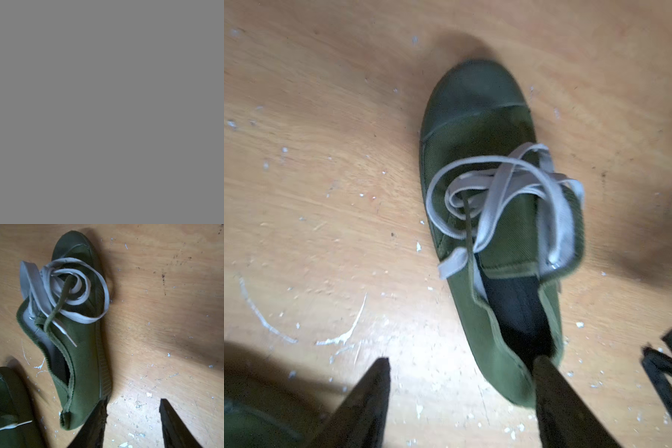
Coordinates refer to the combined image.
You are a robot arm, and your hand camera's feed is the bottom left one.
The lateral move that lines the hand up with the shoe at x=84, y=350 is 5.4 cm to the left.
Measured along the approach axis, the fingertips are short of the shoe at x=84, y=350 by 6.2 cm.
